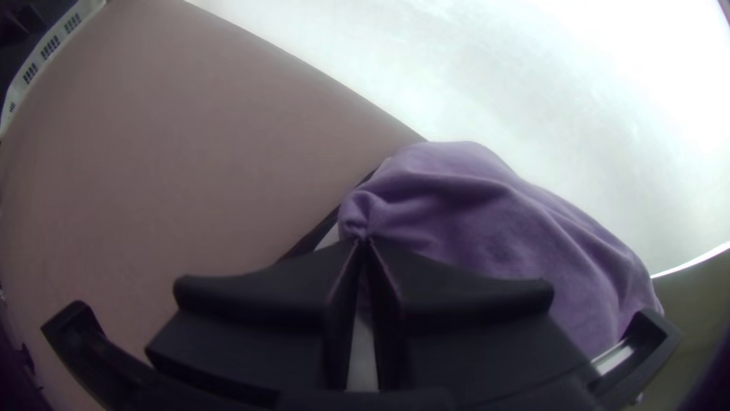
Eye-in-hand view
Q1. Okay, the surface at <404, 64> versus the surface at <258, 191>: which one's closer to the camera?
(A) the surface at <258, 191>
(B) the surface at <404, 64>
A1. (A) the surface at <258, 191>

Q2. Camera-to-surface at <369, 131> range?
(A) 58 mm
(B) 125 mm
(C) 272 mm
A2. (C) 272 mm

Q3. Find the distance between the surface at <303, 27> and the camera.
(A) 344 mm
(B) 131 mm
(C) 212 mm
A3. (A) 344 mm

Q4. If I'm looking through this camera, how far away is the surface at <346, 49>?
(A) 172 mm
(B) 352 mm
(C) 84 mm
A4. (B) 352 mm

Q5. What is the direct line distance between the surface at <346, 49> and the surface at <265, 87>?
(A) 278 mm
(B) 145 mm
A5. (B) 145 mm

